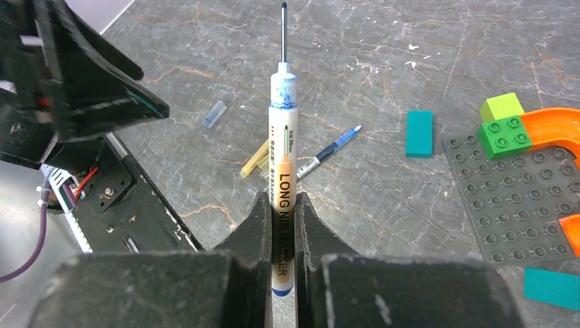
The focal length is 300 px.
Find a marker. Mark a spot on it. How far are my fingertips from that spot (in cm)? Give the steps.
Where the fingertips would meet: at (285, 198), depth: about 15.0 cm
Marker: at (282, 111), depth: about 10.7 cm
Forward = object depth - fingertip depth = 10.7 - 15.0 = -4.3 cm
Right of the fingertips: about 0.0 cm
Down from the fingertips: about -3.6 cm
Total distance = sqrt(forward^2 + right^2 + down^2) = sqrt((-4.3)^2 + 0.0^2 + (-3.6)^2) = 5.6 cm
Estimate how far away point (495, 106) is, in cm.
28.1
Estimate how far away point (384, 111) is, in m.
0.339
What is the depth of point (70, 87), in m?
0.198
